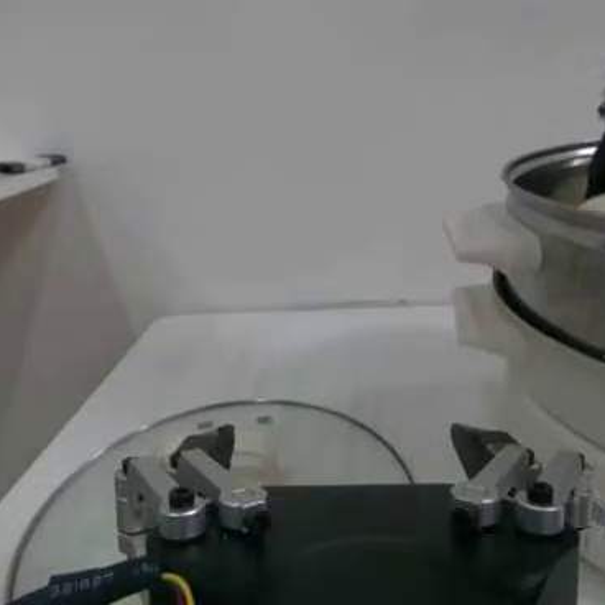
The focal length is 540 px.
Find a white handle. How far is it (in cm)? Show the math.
Position in the image: (492, 240)
Endpoints: (456, 256), (529, 231)
Span in the image = √((529 − 456)² + (256 − 231)²) = 77 px
True span ≈ 4.2 cm
Distance = focal length × true span / span in the image = 540 × 4.2 / 77 = 29.5 cm
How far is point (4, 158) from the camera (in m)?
0.68
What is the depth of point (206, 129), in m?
0.64
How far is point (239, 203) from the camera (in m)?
0.67
